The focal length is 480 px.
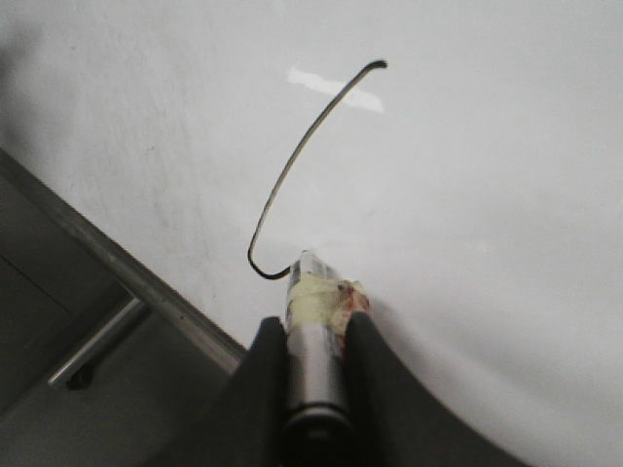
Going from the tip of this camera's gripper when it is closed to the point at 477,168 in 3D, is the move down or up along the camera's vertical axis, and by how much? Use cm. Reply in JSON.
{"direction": "up", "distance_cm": 5.1}

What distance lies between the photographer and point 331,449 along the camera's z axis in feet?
0.263

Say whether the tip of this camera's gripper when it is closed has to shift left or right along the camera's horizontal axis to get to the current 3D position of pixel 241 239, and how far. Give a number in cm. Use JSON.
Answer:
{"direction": "left", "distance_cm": 3.9}

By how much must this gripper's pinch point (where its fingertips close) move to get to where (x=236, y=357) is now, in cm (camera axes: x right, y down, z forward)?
(-4.4, 4.1, 14.2)

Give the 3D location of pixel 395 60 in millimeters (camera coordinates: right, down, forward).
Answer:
(31, -62, 182)

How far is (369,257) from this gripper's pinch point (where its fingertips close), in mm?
89

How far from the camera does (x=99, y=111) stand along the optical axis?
314mm

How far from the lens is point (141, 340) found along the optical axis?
1320 millimetres

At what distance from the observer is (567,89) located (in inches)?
5.84

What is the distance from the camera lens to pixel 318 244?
0.712 ft

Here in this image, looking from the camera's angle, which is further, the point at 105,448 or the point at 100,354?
the point at 100,354

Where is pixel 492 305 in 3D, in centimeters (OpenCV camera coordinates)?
(6.3, 2.9, 17.2)

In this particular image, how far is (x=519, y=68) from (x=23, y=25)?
1.230 ft

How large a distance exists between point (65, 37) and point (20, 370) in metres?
1.230

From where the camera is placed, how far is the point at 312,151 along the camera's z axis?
21.2 centimetres

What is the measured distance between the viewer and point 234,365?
10.18 inches

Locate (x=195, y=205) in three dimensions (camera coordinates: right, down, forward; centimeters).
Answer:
(-6.7, -1.0, 26.7)

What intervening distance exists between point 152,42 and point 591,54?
22.2 centimetres

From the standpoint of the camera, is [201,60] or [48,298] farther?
[48,298]

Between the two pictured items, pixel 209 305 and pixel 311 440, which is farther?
pixel 209 305

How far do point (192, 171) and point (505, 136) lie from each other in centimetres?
16.8

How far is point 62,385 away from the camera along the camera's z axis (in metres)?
1.296

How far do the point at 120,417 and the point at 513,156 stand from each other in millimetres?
1304

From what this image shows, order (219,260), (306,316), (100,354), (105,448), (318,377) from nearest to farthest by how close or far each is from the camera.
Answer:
(318,377)
(306,316)
(219,260)
(105,448)
(100,354)

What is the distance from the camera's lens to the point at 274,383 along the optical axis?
0.083m

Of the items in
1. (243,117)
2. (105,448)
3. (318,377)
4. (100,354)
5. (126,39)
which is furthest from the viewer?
(100,354)

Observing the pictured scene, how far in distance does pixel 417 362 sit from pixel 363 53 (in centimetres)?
12.6
